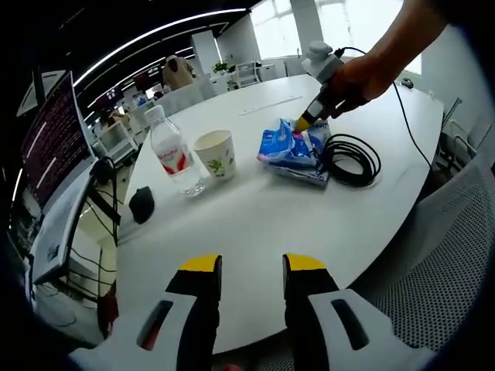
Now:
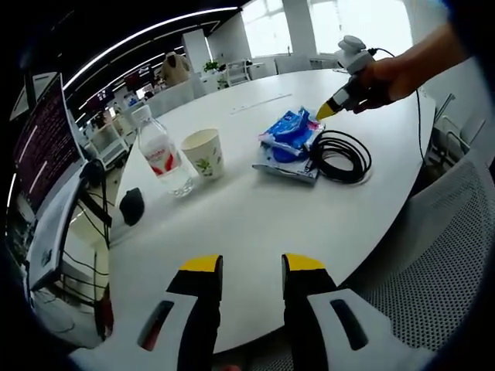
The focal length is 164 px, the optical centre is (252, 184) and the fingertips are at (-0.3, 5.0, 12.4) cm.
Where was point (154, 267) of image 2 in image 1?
[161, 265]
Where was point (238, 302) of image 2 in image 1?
[240, 302]
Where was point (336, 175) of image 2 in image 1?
[346, 178]
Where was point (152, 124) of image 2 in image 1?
[165, 124]
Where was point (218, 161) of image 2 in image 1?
[230, 162]
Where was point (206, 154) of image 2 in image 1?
[219, 155]
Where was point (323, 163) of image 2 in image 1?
[334, 166]
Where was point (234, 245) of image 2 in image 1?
[243, 245]
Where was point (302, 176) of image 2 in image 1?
[313, 179]
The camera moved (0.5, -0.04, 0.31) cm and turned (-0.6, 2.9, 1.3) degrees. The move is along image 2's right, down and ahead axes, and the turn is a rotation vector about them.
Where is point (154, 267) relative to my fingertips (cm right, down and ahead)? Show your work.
Match in image 1: (161, 265)
Lens distortion: too large to triangulate
Depth ≈ 19.1 cm
Right of the camera ≈ -14.8 cm
Down from the camera ≈ 12.5 cm
Offset = (right, down, depth) - fingertips = (-14.8, 12.5, 19.1) - (-0.3, 5.0, 12.4) = (-14.5, 7.5, 6.7) cm
Between the fingers? no
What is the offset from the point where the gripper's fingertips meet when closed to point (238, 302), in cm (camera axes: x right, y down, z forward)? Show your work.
Match in image 1: (240, 302)
Lens distortion: too large to triangulate
Depth ≈ 14.7 cm
Right of the camera ≈ -1.5 cm
Down from the camera ≈ 13.2 cm
Offset = (right, down, depth) - fingertips = (-1.5, 13.2, 14.7) - (-0.3, 5.0, 12.4) = (-1.2, 8.2, 2.3) cm
Between the fingers? no
